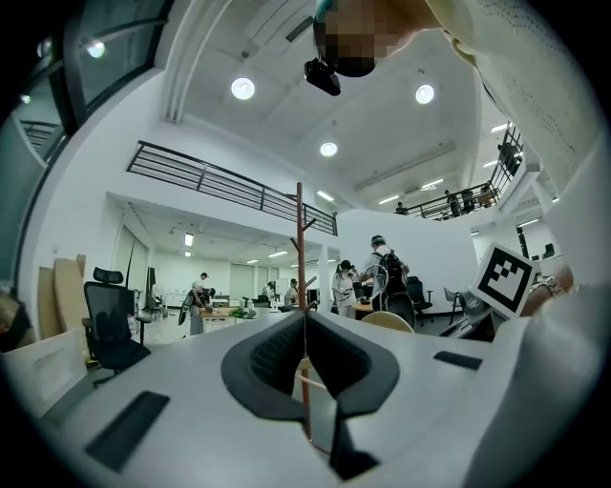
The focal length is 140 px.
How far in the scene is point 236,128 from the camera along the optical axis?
351.0 cm

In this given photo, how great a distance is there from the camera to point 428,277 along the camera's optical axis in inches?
132.75

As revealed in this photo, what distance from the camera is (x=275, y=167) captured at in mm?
4729

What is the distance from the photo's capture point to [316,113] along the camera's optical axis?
348.7cm

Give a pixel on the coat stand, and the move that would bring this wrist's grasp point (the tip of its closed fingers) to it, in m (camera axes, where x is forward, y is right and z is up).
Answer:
[300,249], offset (0.635, -0.035, 0.025)

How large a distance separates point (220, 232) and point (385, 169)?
6.472 meters

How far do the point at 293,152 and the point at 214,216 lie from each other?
11.818 feet

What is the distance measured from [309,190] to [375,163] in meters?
2.893

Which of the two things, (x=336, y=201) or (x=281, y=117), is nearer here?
(x=281, y=117)

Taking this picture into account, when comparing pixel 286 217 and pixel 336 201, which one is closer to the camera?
pixel 286 217

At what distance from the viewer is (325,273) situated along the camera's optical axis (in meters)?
4.818

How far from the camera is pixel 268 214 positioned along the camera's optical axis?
389.5 centimetres

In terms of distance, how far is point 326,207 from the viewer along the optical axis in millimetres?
6273

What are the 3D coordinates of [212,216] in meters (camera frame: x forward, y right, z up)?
(2.817, -2.033, 0.594)

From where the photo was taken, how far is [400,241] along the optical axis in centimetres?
426.3

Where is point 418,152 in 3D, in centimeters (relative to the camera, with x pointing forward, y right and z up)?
(420.7, 439.2, 354.7)

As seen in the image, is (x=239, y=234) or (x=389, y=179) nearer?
(x=239, y=234)

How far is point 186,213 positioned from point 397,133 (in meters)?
6.616
